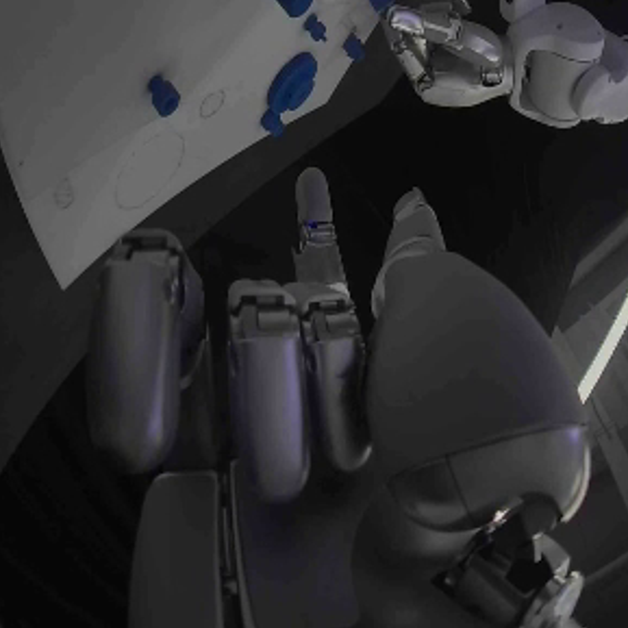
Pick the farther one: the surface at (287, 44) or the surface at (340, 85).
surface at (340, 85)
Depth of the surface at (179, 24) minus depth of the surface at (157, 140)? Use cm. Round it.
-7
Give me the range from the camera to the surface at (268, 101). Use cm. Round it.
25
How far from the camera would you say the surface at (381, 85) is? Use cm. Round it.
59
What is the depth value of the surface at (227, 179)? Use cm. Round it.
34
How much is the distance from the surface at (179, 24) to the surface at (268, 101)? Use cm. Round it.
16
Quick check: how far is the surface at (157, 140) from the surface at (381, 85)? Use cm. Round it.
60
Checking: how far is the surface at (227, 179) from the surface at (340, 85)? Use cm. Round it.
22
